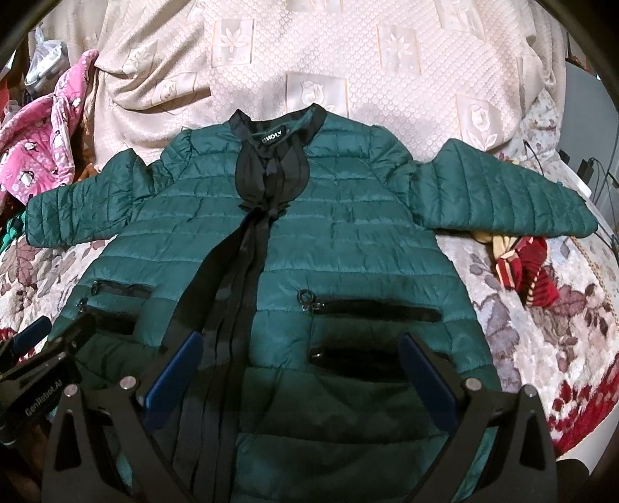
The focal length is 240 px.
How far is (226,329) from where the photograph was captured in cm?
17.4

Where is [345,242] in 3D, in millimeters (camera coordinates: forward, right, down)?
(240, 47, -23)

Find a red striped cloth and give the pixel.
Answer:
(526, 271)

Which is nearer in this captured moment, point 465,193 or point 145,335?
point 145,335

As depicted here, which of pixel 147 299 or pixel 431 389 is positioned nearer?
pixel 431 389

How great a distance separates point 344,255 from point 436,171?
0.20 m

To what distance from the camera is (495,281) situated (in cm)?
23.0

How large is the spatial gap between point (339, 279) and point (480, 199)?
0.783ft

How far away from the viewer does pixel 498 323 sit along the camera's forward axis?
186mm

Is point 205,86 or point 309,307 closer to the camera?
point 309,307

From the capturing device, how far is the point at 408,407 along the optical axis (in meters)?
0.12

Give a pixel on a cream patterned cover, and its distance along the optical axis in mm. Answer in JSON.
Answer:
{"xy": [348, 65], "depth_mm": 328}

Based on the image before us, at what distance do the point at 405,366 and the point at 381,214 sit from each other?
0.23 meters

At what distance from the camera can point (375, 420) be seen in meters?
0.12

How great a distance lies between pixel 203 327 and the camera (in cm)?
17.7

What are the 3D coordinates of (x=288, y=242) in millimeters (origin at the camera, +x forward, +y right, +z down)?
(241, -11, -22)

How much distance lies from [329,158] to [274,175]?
0.309ft

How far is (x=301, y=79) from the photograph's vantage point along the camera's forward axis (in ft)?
1.11

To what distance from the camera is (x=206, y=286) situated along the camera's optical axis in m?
0.20
